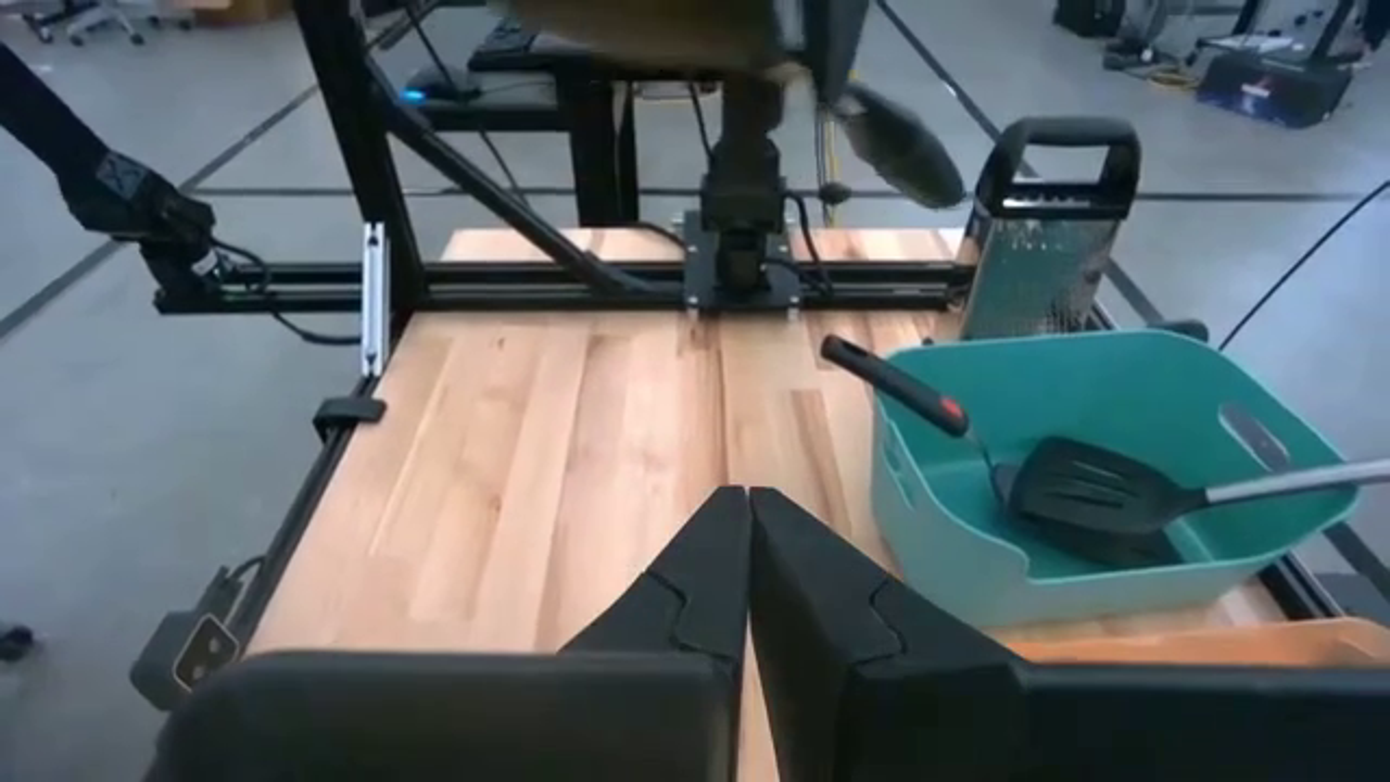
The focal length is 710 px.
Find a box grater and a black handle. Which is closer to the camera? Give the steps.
Box grater: pixel (1045, 224), depth ≈ 57.7 cm
Black handle: pixel (939, 409), depth ≈ 48.6 cm
Compare the depths: 48.6 < 57.7
Closer to the camera: black handle
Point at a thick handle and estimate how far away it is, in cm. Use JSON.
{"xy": [1354, 474], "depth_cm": 41.9}
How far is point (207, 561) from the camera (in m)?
1.559
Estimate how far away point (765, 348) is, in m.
0.723
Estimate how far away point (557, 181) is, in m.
3.010
